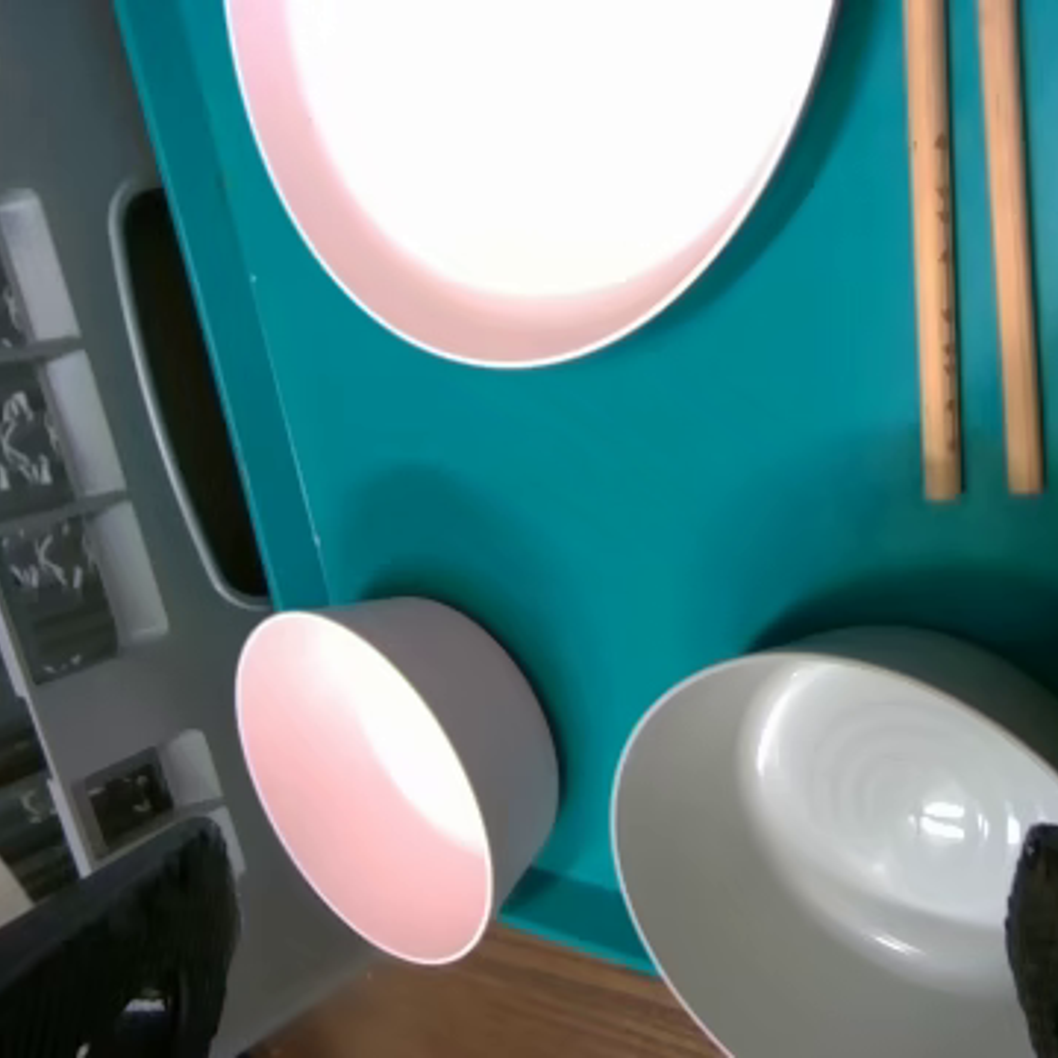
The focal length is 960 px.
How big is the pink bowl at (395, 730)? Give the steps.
True span: about 10.9 cm
Edge pixels: (346, 608), (473, 947)
Apparent span = sqrt((473 - 346)^2 + (947 - 608)^2) = 362 px
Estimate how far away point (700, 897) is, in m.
0.241
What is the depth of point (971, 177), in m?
0.184
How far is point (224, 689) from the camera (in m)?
0.348
